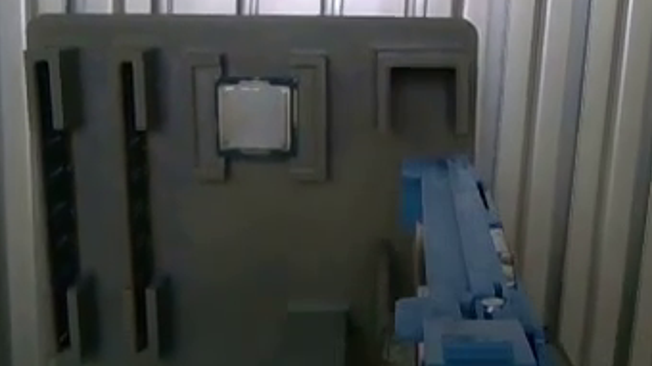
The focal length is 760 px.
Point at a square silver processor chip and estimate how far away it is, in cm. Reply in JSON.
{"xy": [254, 108], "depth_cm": 34.1}
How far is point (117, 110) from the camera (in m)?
0.324
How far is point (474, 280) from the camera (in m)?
0.174
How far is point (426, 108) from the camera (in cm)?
35.5
